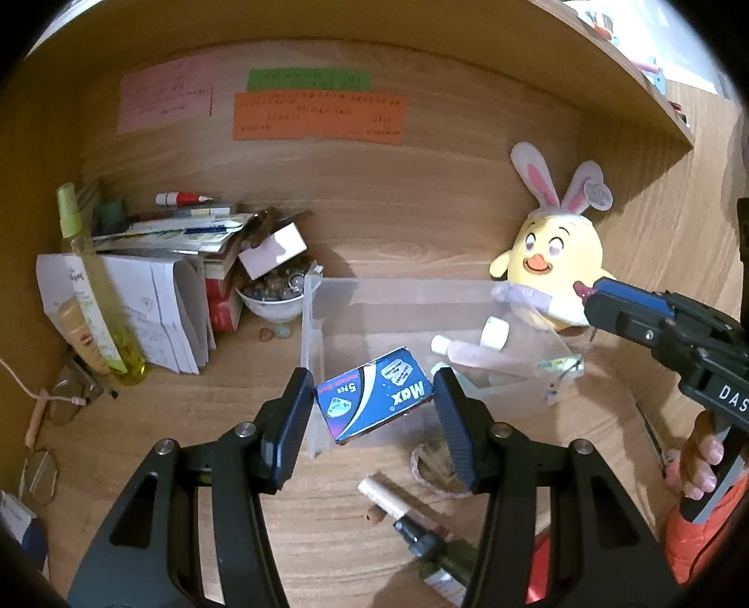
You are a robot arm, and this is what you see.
Input: longest dimension the small blue box
Answer in a sentence.
Output: From one end to the other, the small blue box is roughly 46 mm.
